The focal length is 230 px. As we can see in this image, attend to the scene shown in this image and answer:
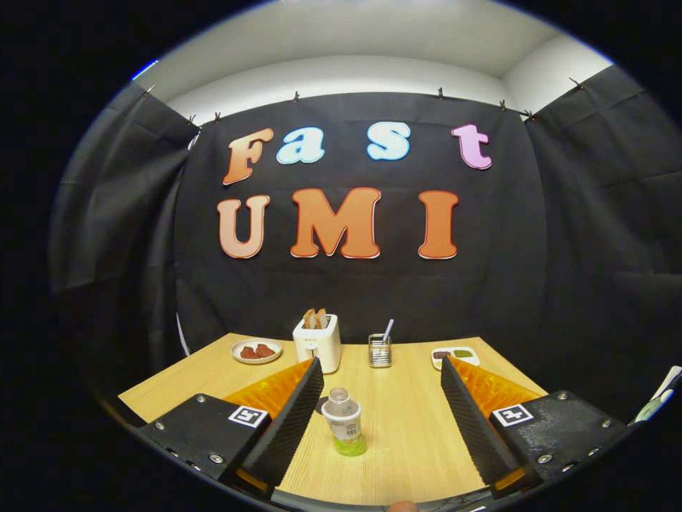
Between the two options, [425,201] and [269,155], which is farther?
[269,155]

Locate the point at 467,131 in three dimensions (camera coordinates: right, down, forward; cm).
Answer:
(54.8, -68.3, 81.6)

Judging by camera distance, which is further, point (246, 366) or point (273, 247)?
point (273, 247)

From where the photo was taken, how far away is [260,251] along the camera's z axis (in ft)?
3.199

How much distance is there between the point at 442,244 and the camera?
0.813 meters

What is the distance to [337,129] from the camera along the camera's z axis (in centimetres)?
92.1

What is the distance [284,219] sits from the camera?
946 millimetres

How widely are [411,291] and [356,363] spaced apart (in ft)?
1.201

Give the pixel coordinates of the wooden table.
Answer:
(406, 441)

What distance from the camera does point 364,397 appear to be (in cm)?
49.0

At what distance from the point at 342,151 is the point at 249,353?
0.971m

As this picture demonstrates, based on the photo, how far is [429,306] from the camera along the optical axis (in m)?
0.823

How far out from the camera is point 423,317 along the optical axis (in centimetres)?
82.7

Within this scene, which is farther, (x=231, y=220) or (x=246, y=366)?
(x=231, y=220)

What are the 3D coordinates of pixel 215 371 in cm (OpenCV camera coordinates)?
(-44.9, 42.7, 61.0)

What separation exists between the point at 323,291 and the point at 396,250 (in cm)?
33.3

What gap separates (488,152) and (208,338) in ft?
5.698

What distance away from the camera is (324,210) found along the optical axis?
2.956 feet
